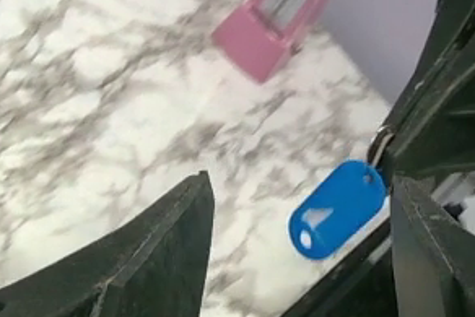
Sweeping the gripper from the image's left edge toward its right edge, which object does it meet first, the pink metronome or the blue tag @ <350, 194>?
the pink metronome
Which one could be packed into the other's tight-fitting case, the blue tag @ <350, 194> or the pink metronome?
the blue tag
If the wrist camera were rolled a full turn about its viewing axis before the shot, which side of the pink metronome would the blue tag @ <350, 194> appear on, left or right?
right
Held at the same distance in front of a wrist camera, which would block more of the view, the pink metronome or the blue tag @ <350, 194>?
the pink metronome
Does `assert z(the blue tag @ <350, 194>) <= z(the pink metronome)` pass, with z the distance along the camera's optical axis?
yes
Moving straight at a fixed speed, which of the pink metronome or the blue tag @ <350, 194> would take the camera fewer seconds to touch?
the blue tag
